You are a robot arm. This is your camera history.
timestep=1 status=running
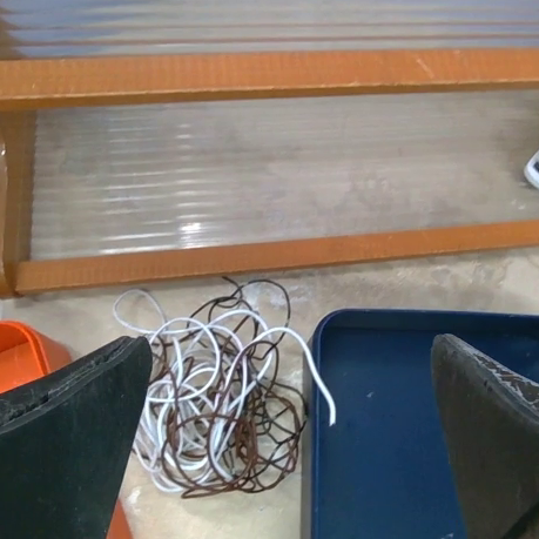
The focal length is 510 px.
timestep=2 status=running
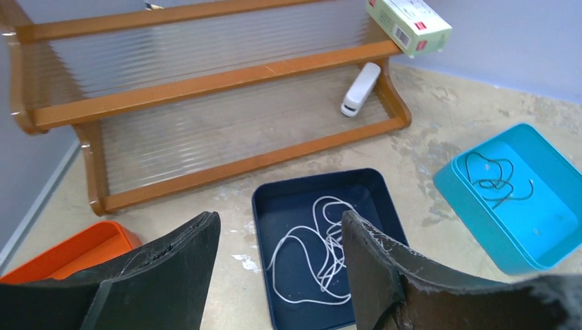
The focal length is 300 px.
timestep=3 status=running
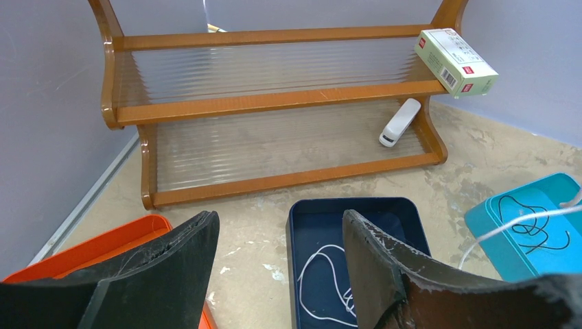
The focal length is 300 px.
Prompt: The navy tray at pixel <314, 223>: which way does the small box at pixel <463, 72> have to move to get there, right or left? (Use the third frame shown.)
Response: Left

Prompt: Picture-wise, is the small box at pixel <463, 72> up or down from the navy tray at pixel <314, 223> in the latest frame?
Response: Up

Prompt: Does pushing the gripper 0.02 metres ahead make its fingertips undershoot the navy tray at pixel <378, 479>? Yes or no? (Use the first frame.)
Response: Yes

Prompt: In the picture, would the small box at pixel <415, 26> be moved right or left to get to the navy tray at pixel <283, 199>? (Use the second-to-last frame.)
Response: Left

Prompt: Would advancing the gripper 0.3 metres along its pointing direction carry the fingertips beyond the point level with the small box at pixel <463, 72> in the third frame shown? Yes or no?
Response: Yes

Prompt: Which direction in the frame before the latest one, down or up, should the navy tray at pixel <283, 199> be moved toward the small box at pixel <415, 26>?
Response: Up

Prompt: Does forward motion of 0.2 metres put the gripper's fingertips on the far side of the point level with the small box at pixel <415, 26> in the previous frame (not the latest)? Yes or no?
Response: No

